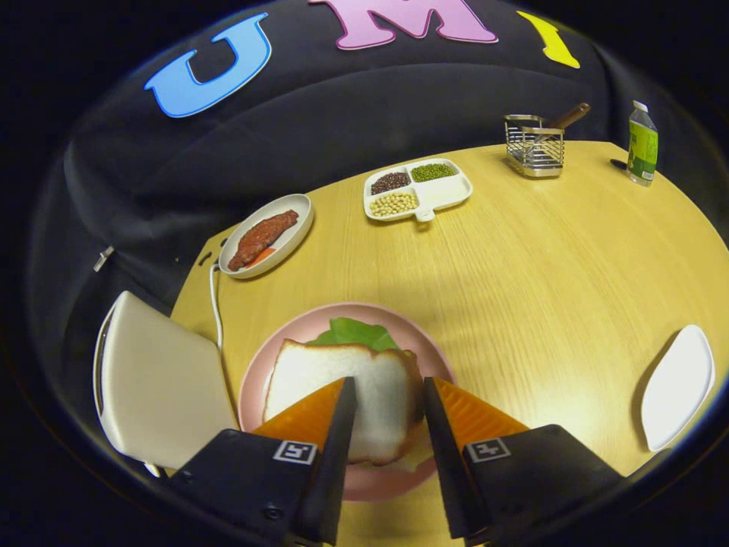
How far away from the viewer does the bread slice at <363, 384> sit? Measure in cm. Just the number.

14.7

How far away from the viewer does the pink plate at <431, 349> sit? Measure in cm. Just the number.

17.3

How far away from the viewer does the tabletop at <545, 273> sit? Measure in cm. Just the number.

19.8

